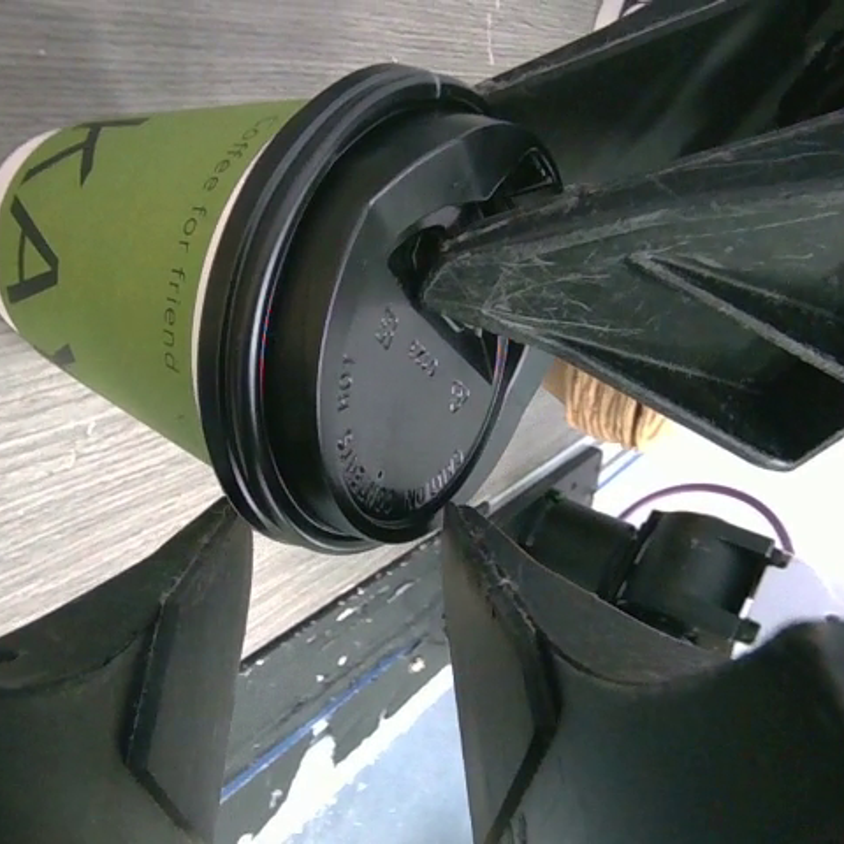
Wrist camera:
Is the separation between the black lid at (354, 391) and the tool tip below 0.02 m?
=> No.
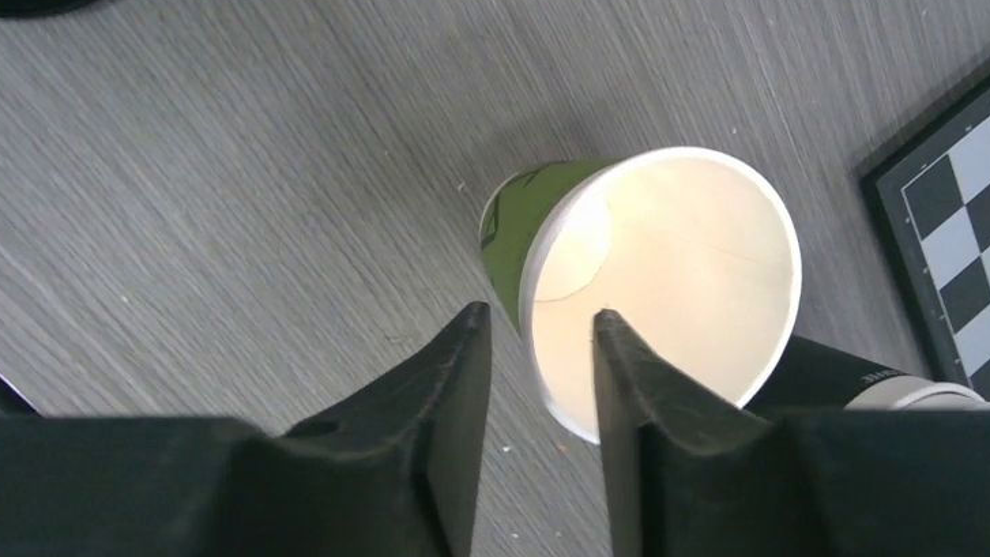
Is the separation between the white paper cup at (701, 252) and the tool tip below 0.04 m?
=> No.
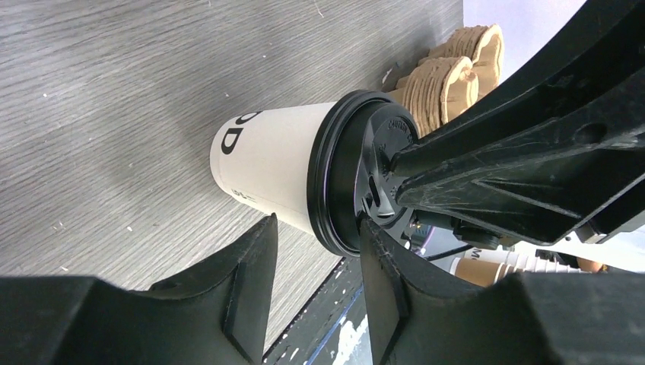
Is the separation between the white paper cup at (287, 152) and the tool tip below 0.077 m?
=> Yes.
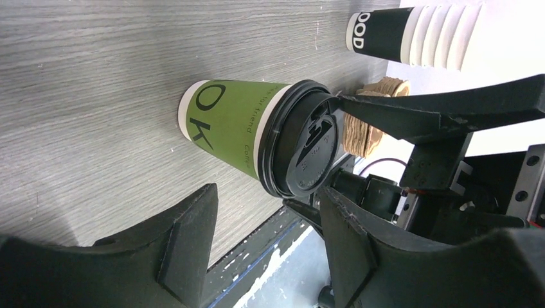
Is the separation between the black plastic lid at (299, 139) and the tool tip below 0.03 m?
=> No.
